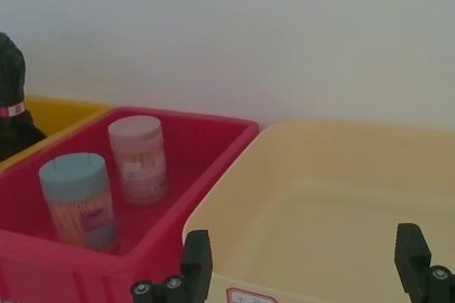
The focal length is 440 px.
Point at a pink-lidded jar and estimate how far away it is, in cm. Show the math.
Pixel: (134, 135)
Opposite edges: (133, 116), (145, 204)
Span in pixels = √((145 − 133)² + (204 − 116)²) = 89 px
Real span ≈ 8.8 cm
Distance = focal length × real span / span in pixels = 440 × 8.8 / 89 = 43.5 cm
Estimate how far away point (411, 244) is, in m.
0.162
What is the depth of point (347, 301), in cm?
34.0
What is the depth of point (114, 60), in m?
0.500
